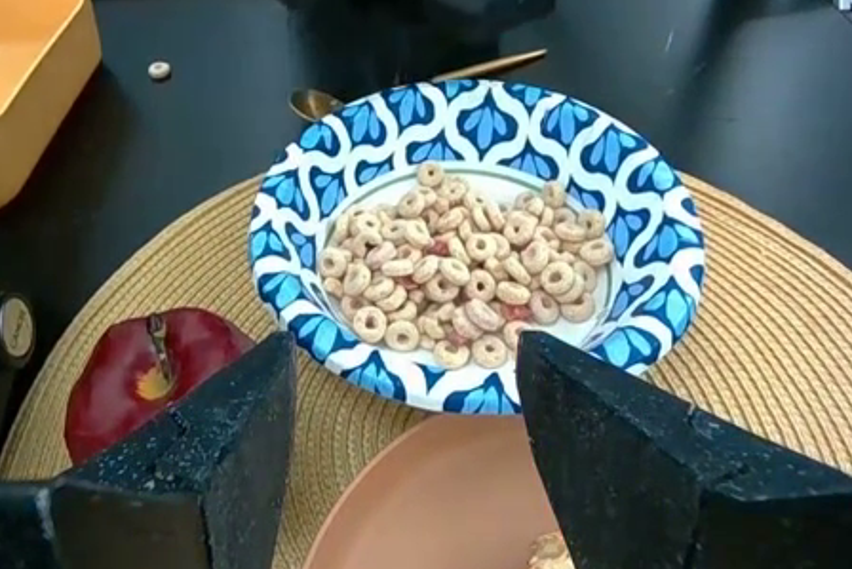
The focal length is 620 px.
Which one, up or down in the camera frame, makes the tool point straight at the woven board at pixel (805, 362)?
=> down
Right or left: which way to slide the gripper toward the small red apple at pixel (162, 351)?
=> left
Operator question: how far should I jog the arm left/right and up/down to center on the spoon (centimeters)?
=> 3.7 left / 1.3 up
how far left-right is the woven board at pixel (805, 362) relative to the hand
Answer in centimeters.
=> 17.2 right
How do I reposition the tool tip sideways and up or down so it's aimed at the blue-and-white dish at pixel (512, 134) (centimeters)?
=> 7.0 right / 0.6 up
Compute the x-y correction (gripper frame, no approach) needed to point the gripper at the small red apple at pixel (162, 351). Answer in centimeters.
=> 6.5 left / 3.2 down
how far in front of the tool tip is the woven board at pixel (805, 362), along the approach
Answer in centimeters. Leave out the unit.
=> 12.0
